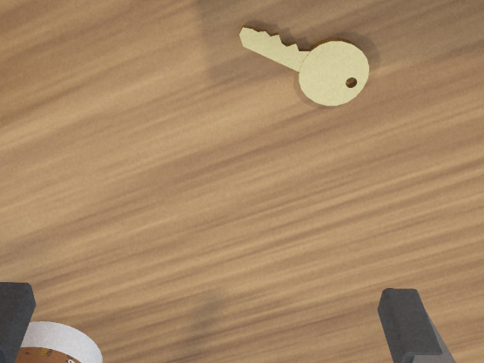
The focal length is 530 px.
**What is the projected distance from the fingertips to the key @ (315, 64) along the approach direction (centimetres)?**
around 9.0 centimetres

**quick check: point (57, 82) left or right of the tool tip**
left

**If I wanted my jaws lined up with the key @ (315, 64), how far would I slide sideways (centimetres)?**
right by 3.5 centimetres

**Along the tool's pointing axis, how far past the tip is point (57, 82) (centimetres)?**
around 9.5 centimetres

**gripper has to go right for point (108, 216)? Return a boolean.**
false

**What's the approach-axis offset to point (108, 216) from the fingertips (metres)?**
around 0.093 metres

